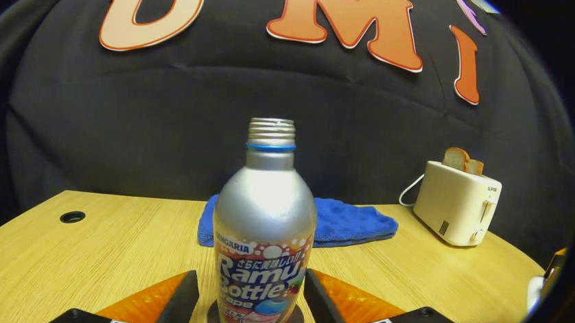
- Please verify whether the lens is less than 75 centimetres from the point at <177, 140>. Answer yes or no.
- Yes
- I wonder if the folded blue towel at <350, 224> is further away from the camera than the point at <212, 253>. Answer yes or no.
- Yes
- Find the distance between the point at <335, 119> and the camera. No need to be exact. Write numbers in words.
- Forty-two centimetres
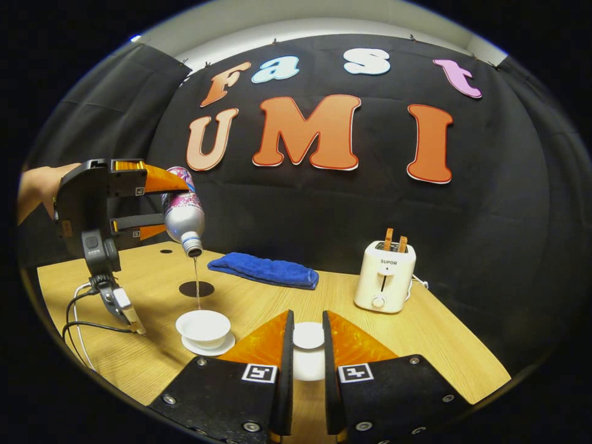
- Please verify whether the lens is less than 70 centimetres from the white toaster at <384, 277>. Answer yes or no.
- Yes
- I wonder if the folded blue towel at <264, 270> is further away from the camera than the point at <259, 316>. Answer yes or no.
- Yes
- Find the distance between the point at <256, 116> and the camera. No need to be exact. Write numbers in words.
- Sixty-six centimetres
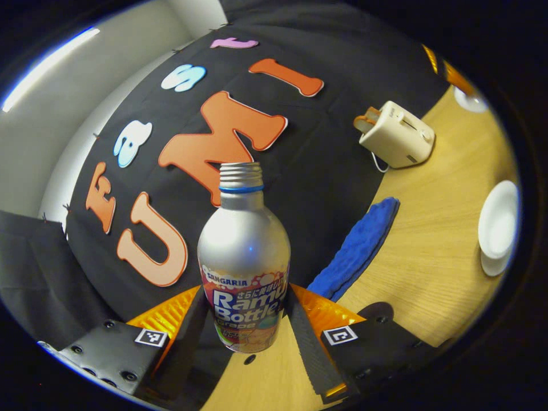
- Please verify whether the lens is less than 24 centimetres from the point at <301, 295>. Answer yes or no.
- Yes
- I wonder if the point at <120, 164> is further away from the camera than the point at <268, 182>. Answer yes or no.
- Yes
- Find the distance between the point at <189, 154> and the camera. No need to be exact. Write numbers in words.
- Fifty centimetres
